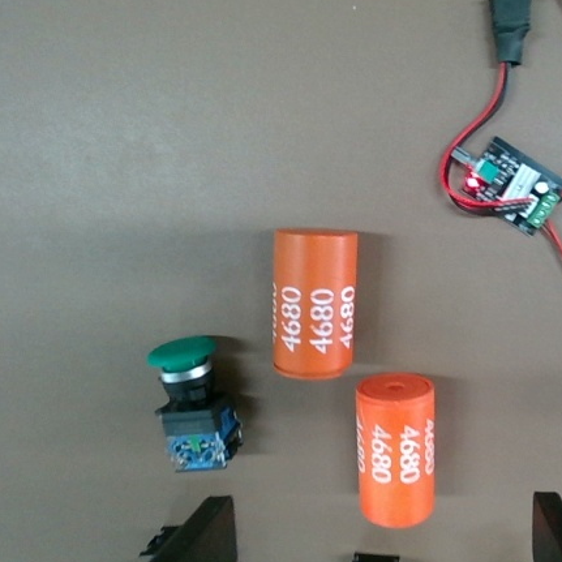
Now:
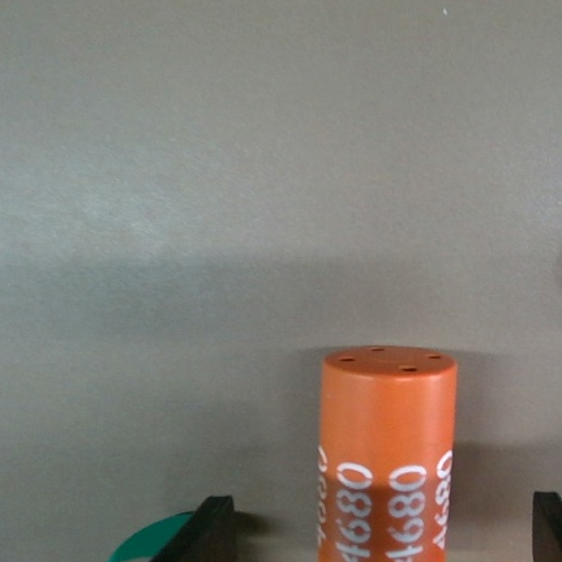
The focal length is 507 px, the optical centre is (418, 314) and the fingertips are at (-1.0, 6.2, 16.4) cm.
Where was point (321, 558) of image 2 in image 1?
[274, 349]
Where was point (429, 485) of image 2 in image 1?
[336, 303]
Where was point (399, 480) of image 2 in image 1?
[316, 297]
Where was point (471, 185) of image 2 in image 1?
[372, 124]
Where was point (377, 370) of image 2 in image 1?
[307, 233]
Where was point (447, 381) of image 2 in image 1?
[350, 241]
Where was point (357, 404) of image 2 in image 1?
[293, 252]
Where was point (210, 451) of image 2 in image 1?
[208, 297]
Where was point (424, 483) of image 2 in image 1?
[332, 301]
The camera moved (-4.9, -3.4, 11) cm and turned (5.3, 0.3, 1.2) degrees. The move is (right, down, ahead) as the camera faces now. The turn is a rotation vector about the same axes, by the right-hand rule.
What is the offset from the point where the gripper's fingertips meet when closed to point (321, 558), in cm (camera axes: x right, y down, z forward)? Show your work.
In image 1: (274, 349)
Lens distortion: small
With the camera's turn undone = (274, 349) rotated by (-5.3, -0.3, -1.2) degrees = (271, 400)
Parallax in y = 400 − 558 = -158 px
Pixels from centre = 400 − 314 = 86 px
Depth = (focal length × move down − pixels from centre × move ahead) ÷ parallax = (507 × (-3.4) − 86 × 11) ÷ (-158) = (-1723.8 − 946) ÷ (-158) = -2669.8 ÷ (-158) = 16.9 cm
Right of the camera = (x − centre x) × depth ÷ focal length = (321 − 418) × 16.9 ÷ 507 = -3.2 cm
Down from the camera = (y − centre y) × depth ÷ focal length = (558 − 314) × 16.9 ÷ 507 = 8.1 cm
Offset = (right, down, depth) − fingertips = (-3.2, 8.1, 16.9) − (-1.0, 6.2, 16.4) = (-2.2, 1.9, 0.5) cm
If I closed now, would that point be between the fingertips? no
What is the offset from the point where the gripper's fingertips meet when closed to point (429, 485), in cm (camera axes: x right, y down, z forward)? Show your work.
In image 1: (336, 303)
Lens distortion: small
With the camera's turn undone = (336, 303) rotated by (-5.3, -0.3, -1.2) degrees = (333, 352)
Parallax in y = 352 − 485 = -133 px
Pixels from centre = 352 − 314 = 38 px
Depth = (focal length × move down − pixels from centre × move ahead) ÷ parallax = (507 × (-3.4) − 38 × 11) ÷ (-133) = (-1723.8 − 418) ÷ (-133) = -2141.8 ÷ (-133) = 16.1 cm
Right of the camera = (x − centre x) × depth ÷ focal length = (429 − 418) × 16.1 ÷ 507 = 0.3 cm
Down from the camera = (y − centre y) × depth ÷ focal length = (485 − 314) × 16.1 ÷ 507 = 5.4 cm
Offset = (right, down, depth) − fingertips = (0.3, 5.4, 16.1) − (-1.0, 6.2, 16.4) = (1.3, -0.8, -0.3) cm
If I closed now, would that point be between the fingertips? yes
